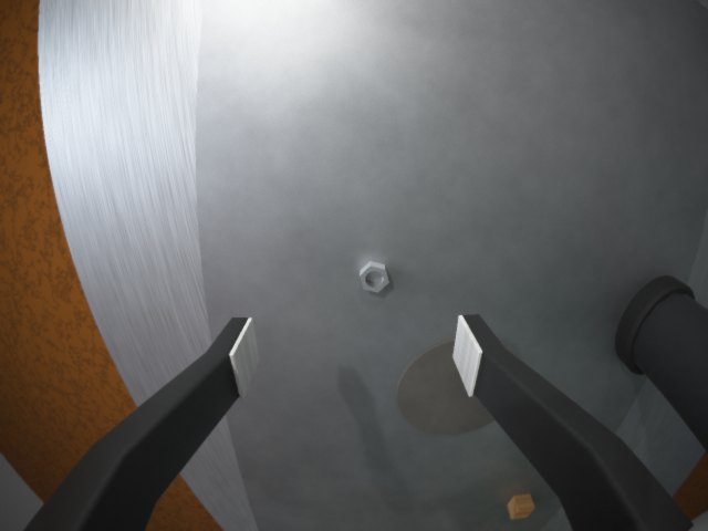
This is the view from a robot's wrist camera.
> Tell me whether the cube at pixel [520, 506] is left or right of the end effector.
right
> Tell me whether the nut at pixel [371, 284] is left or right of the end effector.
right
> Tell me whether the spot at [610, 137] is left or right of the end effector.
right
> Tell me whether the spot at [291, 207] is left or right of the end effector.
left
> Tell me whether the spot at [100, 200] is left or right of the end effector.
left
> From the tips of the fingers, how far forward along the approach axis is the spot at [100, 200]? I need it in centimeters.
roughly 9.2 centimeters
